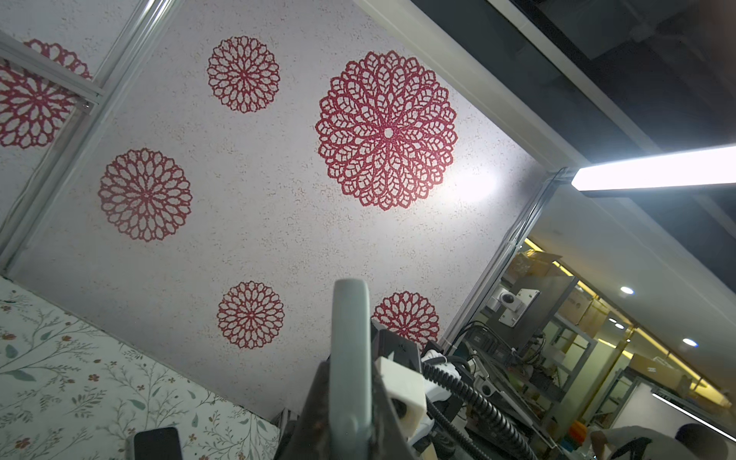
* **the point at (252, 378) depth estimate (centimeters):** 68.5
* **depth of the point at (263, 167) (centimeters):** 65.1
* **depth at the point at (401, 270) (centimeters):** 71.1
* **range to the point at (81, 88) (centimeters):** 52.3
